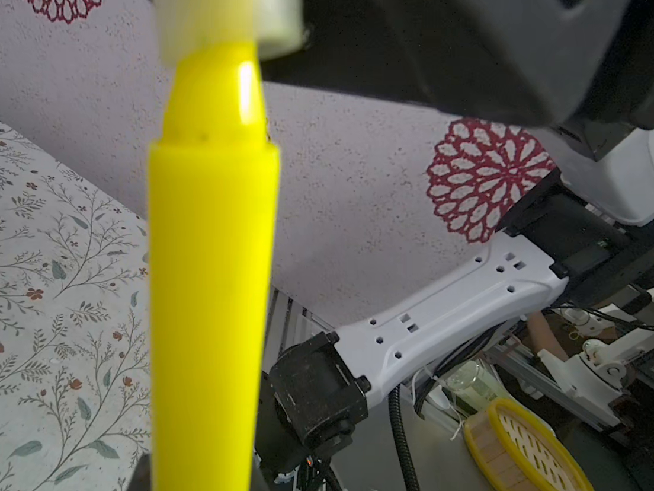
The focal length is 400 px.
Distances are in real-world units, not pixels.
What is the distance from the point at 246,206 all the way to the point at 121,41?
26.89 inches

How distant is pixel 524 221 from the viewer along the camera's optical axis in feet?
1.43

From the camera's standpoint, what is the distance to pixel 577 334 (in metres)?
1.18

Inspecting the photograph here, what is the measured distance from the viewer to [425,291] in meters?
0.42

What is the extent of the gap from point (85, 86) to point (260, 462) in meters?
0.61

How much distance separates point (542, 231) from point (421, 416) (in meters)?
0.39

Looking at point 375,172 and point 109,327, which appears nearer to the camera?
point 109,327

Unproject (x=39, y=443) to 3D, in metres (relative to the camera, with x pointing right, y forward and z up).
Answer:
(-0.240, 0.283, -0.160)

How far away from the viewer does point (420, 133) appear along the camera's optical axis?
2.035 feet

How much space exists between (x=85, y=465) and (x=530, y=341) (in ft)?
3.79

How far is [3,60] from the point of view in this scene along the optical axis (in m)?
0.57

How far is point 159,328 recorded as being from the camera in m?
0.05

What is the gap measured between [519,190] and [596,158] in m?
0.40

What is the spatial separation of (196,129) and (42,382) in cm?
39.5

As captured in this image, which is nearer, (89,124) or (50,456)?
(50,456)

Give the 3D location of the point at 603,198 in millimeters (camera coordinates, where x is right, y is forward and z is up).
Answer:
(188, 368, 32)

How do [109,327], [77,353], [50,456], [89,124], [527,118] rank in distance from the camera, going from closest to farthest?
[527,118] → [50,456] → [77,353] → [109,327] → [89,124]

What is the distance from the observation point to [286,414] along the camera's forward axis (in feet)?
1.34

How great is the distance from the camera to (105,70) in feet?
1.93

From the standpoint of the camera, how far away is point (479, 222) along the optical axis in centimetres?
67.0

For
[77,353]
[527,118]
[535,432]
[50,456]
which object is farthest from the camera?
[535,432]

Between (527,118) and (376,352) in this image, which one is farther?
(376,352)

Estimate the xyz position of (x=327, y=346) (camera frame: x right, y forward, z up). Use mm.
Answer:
(-4, 391, -88)
